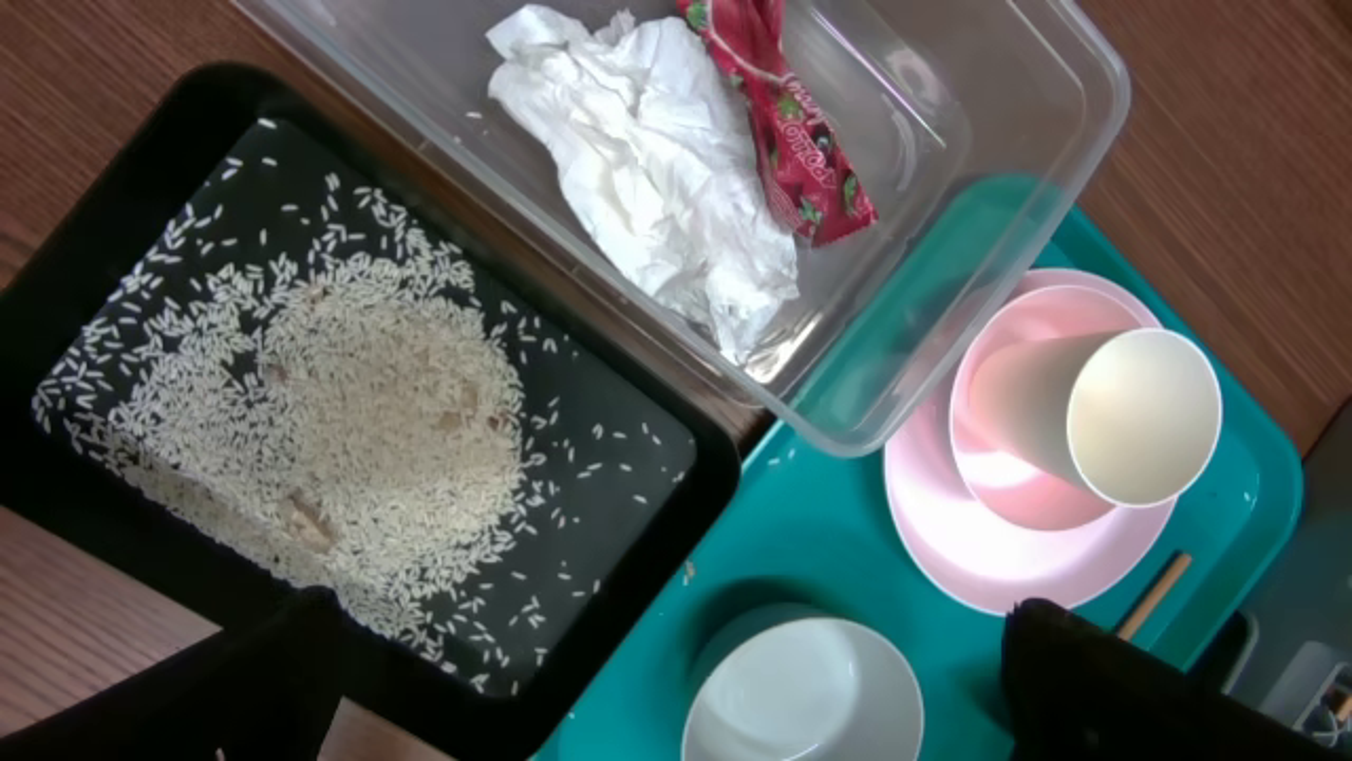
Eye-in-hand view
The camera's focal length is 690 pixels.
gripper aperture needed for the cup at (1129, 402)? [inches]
2.8 in.
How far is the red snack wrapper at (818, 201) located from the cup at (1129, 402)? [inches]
6.5 in.
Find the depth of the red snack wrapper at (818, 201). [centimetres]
28.8 cm.
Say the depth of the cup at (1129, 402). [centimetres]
30.4 cm.
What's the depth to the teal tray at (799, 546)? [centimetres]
36.0 cm.
